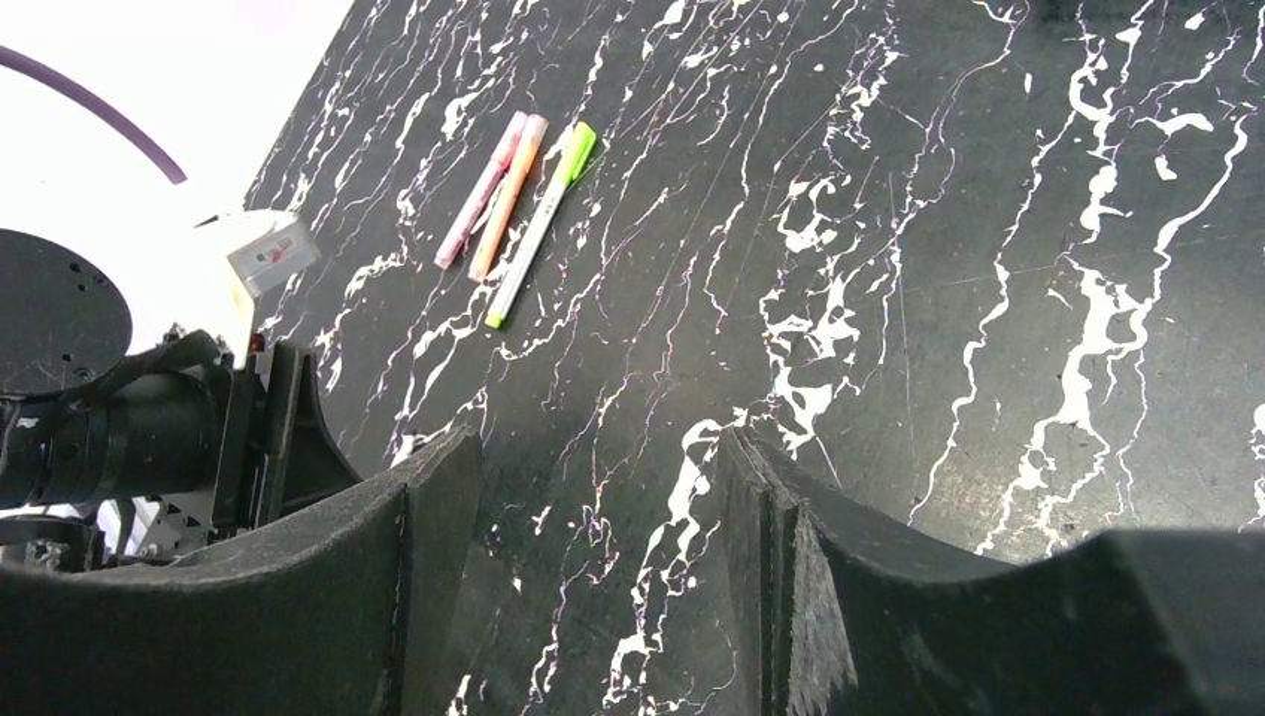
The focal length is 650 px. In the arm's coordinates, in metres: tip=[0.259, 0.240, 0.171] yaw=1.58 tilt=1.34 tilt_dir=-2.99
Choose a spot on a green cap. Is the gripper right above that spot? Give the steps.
Green cap: pixel (582, 142)
Spot straight below the gripper: (795, 534)
Error right in the image ≈ -0.100 m
Error up in the image ≈ 0.248 m
Image right, in the arm's axes = (cos(yaw), sin(yaw)) = (cos(1.58), sin(1.58)) = (-0.009, 1.000)
Image up, in the arm's axes = (-sin(yaw), cos(yaw)) = (-1.000, -0.009)
Move = error right × image right + error up × image up = -0.100 × (-0.009, 1.000) + 0.248 × (-1.000, -0.009) = (-0.247, -0.102) m
Goal = tip + move = (0.259, 0.240) + (-0.247, -0.102) = (0.012, 0.138) m
Distance to move = √((-0.247)² + (-0.102)²) = 0.267 m
Lined up (within 0.02 m)? 0.267 ≥ 0.02, so no
